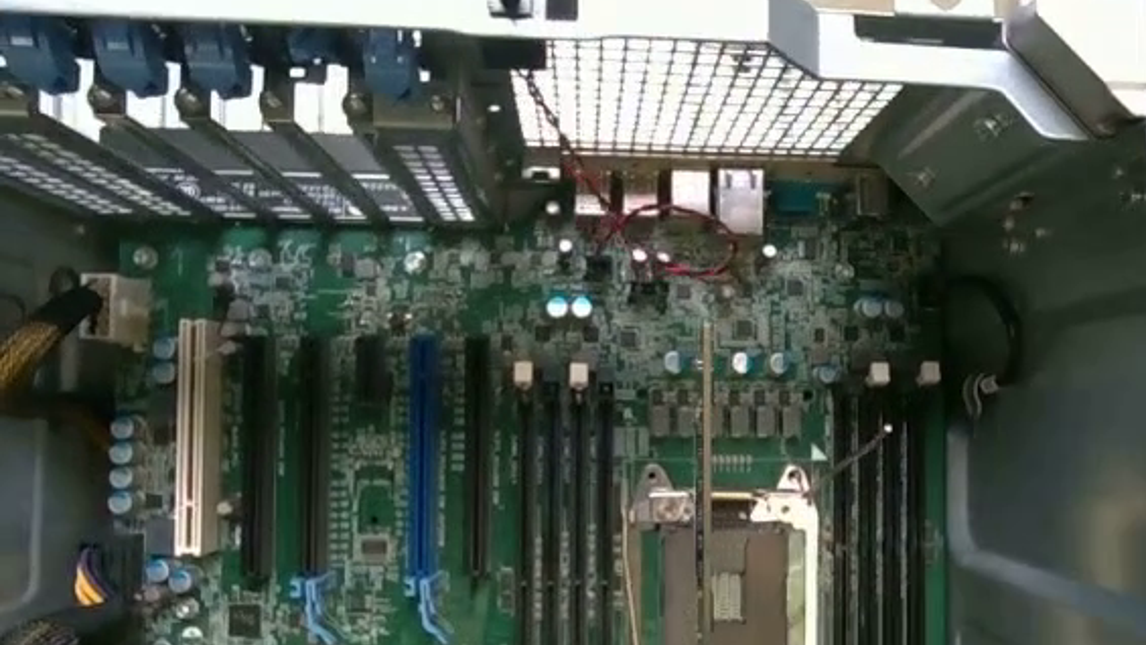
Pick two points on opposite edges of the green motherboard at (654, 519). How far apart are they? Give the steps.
Physical size ≈ 31.0 cm
Opposite edges: (144, 554), (941, 500)
Size in the image = sqrt((941 - 144)^2 + (554 - 500)^2) = 799 px
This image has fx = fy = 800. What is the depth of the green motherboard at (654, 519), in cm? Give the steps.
Distance from the camera = focal length * physical size / size in the image = 800 * 31.0 / 799 = 31.0 cm
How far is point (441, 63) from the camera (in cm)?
20.0
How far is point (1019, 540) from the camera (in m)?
0.277
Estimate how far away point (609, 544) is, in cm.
31.2
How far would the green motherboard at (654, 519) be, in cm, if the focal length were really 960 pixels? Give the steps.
Distance from the camera = focal length * physical size / size in the image = 960 * 31.0 / 799 = 37.2 cm
